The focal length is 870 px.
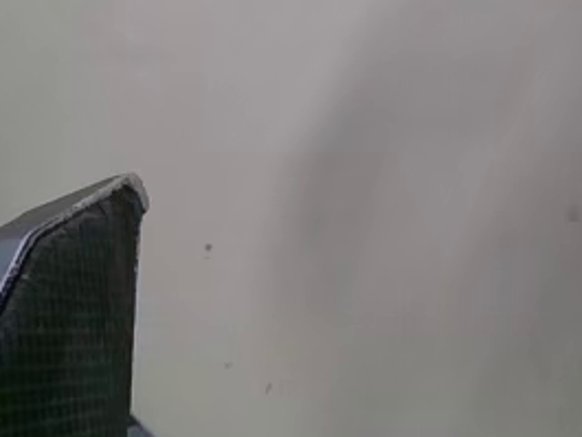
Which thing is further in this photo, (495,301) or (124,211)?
(495,301)

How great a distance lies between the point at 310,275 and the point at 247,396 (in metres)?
0.024

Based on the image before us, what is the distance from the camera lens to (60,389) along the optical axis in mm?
78

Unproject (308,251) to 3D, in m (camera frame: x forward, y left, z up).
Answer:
(0.158, -0.003, -0.006)

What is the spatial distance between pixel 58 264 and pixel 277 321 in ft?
0.264

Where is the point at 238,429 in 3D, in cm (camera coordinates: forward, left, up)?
(15.8, 0.9, -3.7)

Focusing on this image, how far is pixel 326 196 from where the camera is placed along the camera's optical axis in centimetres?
15.9

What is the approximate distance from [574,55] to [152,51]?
3.65 inches

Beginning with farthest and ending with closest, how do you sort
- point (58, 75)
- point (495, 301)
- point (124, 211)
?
point (58, 75) → point (495, 301) → point (124, 211)

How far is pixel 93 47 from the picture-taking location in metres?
0.200

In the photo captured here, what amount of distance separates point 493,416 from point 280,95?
72 mm

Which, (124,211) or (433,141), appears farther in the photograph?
(433,141)

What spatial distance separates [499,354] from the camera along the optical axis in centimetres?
13.5

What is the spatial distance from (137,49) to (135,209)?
97 millimetres

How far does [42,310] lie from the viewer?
3.03 inches

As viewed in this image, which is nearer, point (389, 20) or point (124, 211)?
point (124, 211)

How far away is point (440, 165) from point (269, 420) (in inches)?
2.08

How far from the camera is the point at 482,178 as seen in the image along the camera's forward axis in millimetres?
143

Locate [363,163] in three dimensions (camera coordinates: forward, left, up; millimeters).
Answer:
(156, -13, 10)

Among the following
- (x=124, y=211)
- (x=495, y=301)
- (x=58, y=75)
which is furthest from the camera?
(x=58, y=75)

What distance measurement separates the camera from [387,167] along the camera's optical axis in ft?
0.504

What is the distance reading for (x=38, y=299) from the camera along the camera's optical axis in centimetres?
7.7

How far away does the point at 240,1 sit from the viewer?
18.0cm
